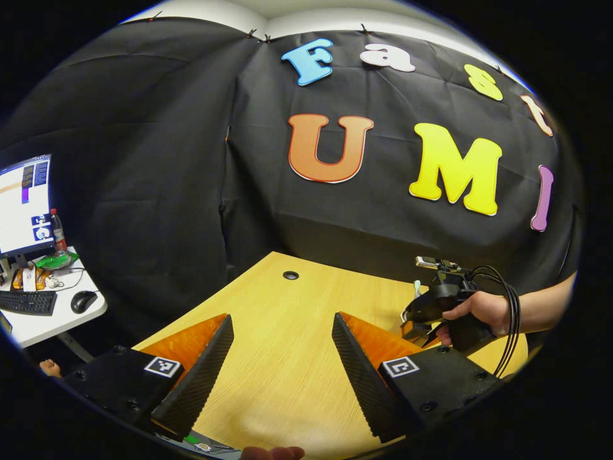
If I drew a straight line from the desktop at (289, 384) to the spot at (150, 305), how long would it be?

Just about 68.1 cm.

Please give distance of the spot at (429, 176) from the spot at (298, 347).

Around 65.4 cm.

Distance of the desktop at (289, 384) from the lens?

The desktop at (289, 384) sits about 25.0 cm away.

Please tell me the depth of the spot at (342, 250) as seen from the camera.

Approximately 70.8 cm.

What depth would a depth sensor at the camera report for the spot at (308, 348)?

Somewhere near 34.3 cm.

